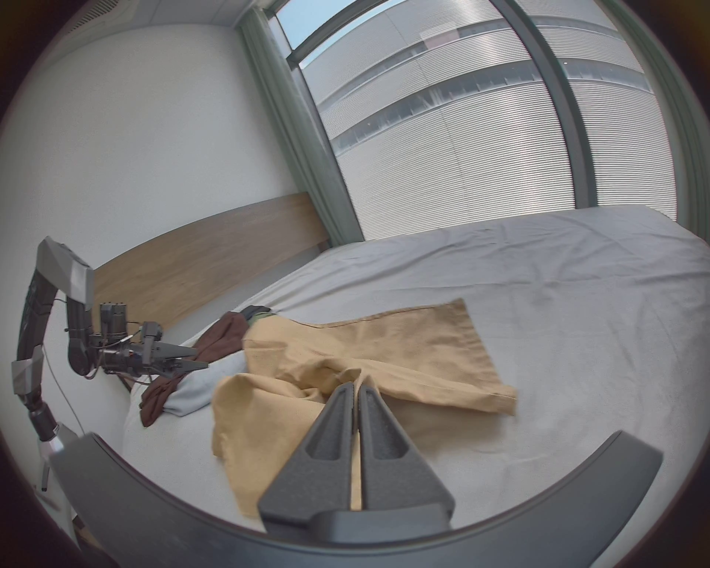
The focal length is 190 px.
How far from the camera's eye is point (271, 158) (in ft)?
3.79

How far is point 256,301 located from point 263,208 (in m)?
0.60

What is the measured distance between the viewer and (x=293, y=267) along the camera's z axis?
1192 millimetres

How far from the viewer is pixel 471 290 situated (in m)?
0.34

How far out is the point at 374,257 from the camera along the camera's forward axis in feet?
2.64

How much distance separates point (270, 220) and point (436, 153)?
103.7cm

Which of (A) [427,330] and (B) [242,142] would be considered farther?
(B) [242,142]

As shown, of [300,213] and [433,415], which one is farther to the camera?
[300,213]

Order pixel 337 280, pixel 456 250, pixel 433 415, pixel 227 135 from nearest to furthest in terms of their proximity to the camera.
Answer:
1. pixel 433 415
2. pixel 456 250
3. pixel 337 280
4. pixel 227 135

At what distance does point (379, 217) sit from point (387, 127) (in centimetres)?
57.7

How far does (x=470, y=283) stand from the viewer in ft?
1.20

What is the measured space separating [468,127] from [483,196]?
380 millimetres

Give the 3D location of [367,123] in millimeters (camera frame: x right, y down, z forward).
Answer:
(80, -1011, 986)

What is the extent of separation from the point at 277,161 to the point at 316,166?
0.34m

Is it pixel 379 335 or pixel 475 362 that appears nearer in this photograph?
pixel 475 362

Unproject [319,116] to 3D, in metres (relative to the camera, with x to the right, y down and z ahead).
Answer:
(-0.263, -1.234, 1.113)

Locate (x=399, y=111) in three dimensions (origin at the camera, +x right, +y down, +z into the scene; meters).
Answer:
(0.258, -0.999, 0.860)

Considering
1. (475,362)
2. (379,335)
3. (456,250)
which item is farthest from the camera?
(456,250)

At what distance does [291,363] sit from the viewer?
0.22 meters

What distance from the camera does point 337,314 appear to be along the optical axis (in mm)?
456

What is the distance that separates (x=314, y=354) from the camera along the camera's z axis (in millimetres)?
271

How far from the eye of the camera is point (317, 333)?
38.0 centimetres

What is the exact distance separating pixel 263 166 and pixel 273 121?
43.1 cm
